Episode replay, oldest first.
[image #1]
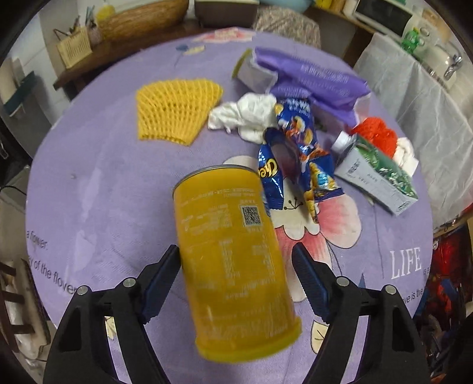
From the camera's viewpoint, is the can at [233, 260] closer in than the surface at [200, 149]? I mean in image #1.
Yes
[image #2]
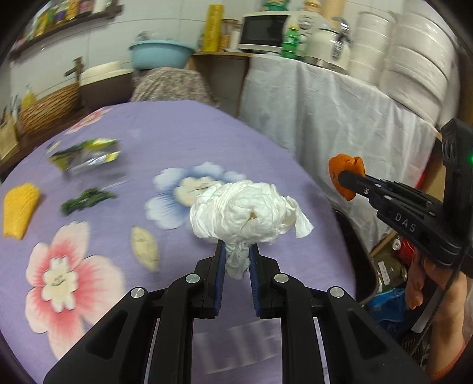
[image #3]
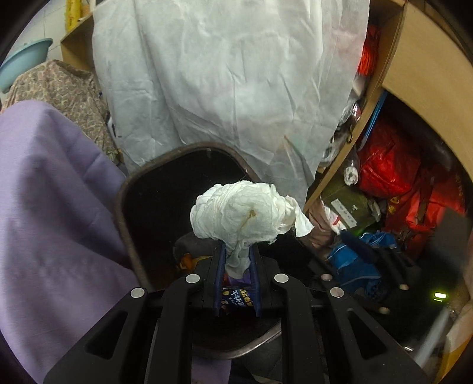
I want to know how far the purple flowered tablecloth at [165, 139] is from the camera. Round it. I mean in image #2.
~12 in
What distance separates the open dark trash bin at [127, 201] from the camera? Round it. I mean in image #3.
~9 in
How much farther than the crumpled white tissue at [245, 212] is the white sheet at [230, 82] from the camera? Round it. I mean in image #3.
~5 in
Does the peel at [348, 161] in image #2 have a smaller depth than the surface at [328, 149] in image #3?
Yes
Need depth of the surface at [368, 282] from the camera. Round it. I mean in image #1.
~6 in
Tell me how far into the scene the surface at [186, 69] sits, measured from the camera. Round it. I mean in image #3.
~10 in
